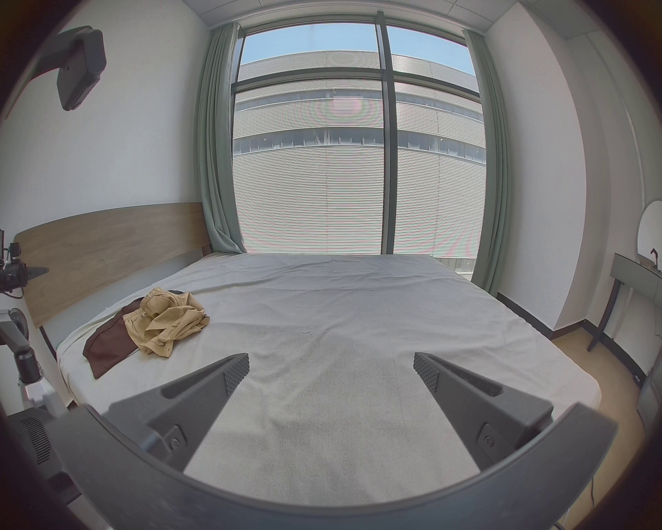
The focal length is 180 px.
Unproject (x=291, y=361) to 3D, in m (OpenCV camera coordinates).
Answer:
(-0.100, 0.245, 0.415)

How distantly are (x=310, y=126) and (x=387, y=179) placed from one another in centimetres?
79.4

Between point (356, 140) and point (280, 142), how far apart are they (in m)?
0.642

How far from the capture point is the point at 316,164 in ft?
4.482

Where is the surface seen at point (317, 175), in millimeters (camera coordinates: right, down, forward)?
(-109, -743, 1395)

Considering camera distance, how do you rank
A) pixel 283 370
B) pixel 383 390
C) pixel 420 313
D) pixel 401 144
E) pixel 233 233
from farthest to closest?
pixel 233 233 → pixel 401 144 → pixel 420 313 → pixel 283 370 → pixel 383 390

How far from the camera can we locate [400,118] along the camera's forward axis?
3.806 feet

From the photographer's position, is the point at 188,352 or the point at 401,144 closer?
the point at 188,352

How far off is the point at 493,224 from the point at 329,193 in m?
1.469

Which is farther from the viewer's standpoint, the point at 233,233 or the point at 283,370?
the point at 233,233

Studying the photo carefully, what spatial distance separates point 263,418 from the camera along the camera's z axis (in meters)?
0.266

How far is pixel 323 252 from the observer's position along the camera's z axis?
158.3 cm

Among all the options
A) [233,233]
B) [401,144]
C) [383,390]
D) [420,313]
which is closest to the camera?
[383,390]

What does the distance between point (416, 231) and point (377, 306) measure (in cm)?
103.7

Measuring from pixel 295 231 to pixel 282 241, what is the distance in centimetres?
14.8

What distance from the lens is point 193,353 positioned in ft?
1.335

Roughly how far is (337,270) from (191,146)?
168.6 centimetres

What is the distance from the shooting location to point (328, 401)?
0.309 m

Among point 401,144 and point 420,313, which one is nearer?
point 420,313

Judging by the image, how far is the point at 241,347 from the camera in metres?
0.451

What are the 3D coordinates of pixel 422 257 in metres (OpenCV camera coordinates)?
(0.744, -0.058, 1.353)

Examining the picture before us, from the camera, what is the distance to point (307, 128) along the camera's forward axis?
1275 millimetres

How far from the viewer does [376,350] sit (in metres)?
0.443
